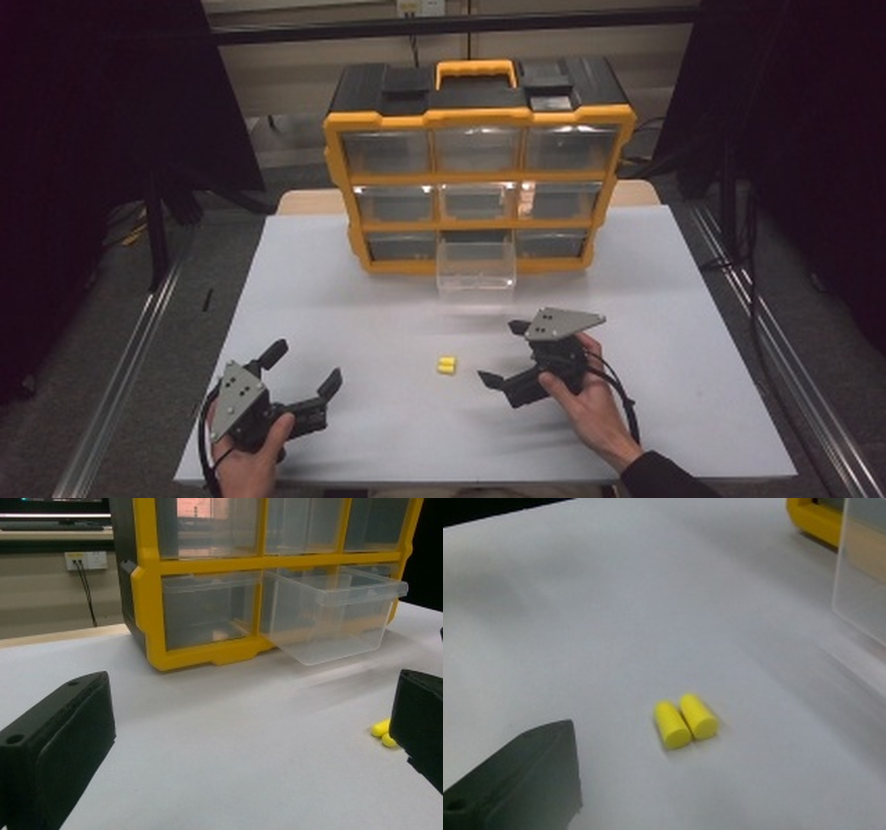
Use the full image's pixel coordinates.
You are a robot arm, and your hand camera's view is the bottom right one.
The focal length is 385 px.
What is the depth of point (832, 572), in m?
0.275
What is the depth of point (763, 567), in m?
0.287
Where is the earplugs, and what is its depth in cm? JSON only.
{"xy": [701, 717], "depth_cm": 17.5}
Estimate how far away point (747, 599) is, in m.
0.259
